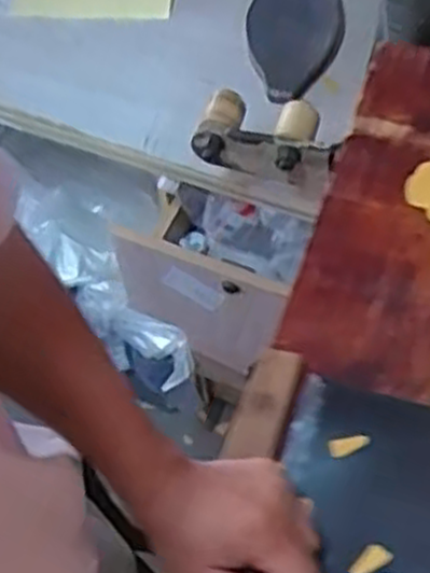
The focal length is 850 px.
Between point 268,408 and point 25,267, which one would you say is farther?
point 268,408

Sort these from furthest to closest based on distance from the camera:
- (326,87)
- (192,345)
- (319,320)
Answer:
(192,345), (326,87), (319,320)

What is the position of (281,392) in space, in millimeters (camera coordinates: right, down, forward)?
(51, 80, 634)

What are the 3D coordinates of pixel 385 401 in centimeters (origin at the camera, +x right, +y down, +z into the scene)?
(13.0, 8.8, 64.0)

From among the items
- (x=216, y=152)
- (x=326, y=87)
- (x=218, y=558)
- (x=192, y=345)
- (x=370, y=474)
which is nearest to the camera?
(x=218, y=558)

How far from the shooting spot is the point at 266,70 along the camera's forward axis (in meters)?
1.040

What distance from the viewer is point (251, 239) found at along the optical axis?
3.413 ft

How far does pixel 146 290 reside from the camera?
1.069 m

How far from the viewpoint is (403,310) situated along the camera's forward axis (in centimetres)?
68.7

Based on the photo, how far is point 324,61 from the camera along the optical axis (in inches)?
40.32

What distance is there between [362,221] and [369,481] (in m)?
0.240

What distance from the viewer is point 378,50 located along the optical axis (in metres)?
0.853

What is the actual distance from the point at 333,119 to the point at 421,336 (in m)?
0.398

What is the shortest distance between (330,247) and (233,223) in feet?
1.054

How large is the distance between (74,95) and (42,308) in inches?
23.13

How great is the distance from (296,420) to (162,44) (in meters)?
0.638

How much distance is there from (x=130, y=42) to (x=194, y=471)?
718mm

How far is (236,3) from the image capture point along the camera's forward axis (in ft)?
3.643

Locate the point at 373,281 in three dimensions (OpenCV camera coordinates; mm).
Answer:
(132, -4, 704)

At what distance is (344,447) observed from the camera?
615 mm

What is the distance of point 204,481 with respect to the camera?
55.3cm

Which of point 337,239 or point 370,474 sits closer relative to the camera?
point 370,474
